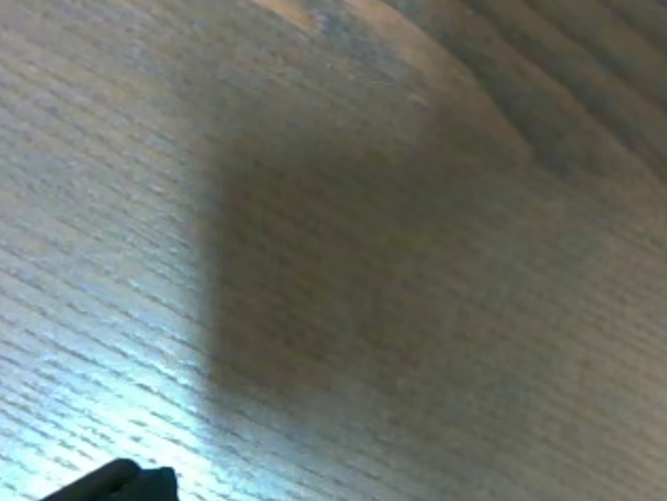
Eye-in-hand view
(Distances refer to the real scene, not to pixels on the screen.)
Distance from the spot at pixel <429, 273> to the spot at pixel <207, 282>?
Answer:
It comes to 2.0 inches.
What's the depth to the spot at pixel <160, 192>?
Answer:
About 6.6 inches from the camera.
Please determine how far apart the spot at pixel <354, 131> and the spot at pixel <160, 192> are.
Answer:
roughly 1.8 inches
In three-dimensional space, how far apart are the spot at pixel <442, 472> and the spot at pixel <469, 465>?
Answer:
Roughly 0.3 inches in a straight line.
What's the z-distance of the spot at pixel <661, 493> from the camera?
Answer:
It's roughly 6.7 inches from the lens.
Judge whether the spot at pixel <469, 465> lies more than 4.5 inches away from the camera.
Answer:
yes
